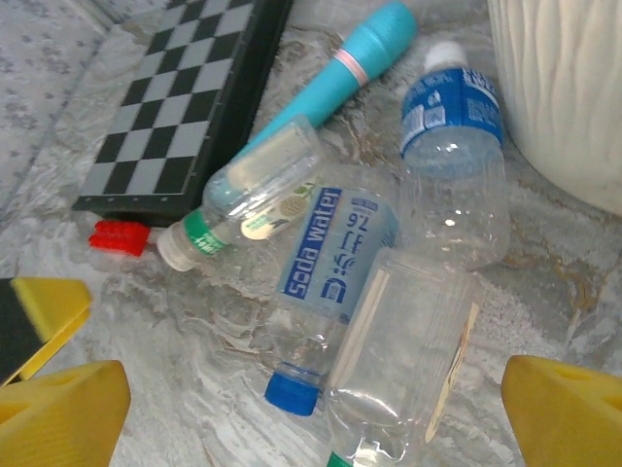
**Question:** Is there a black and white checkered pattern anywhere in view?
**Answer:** Yes, there is.

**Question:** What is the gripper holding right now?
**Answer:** Nothing, it's empty.

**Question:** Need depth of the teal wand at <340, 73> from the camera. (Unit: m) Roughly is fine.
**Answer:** roughly 0.32 meters

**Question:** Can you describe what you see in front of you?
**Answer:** Several clear plastic bottles lie on a grey marbled surface, next to a teal stick-like object with a rounded end. A checkered board sits at the upper left with a small red piece beside it, and a ridged off-white container stands at the upper right. A yellow and black object is at the left edge.

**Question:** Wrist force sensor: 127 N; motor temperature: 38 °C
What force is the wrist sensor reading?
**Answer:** 127 N

